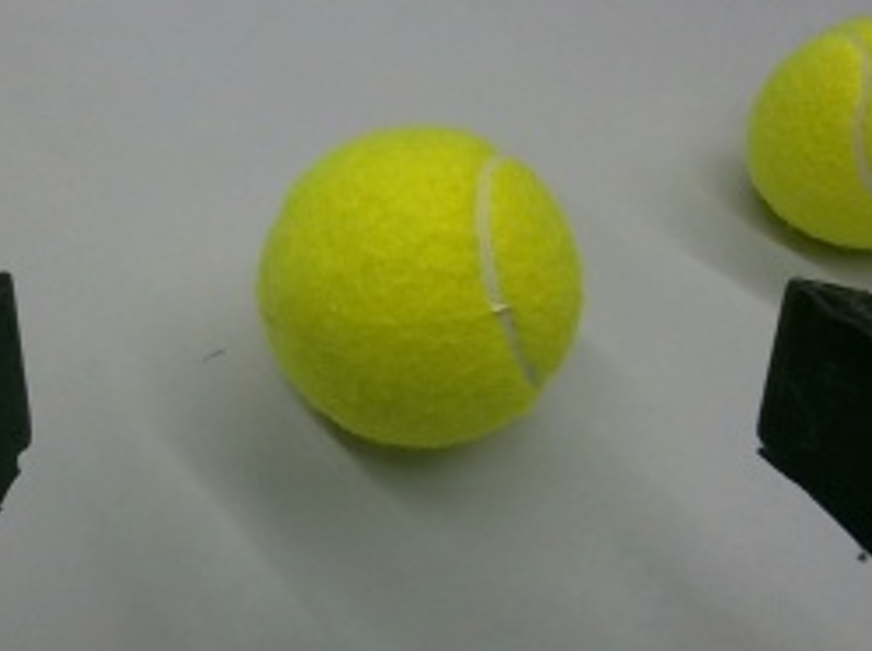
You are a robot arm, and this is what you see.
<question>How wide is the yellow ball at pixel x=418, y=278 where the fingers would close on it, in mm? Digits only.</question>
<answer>58</answer>
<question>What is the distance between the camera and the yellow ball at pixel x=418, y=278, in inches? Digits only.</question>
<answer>5.1</answer>
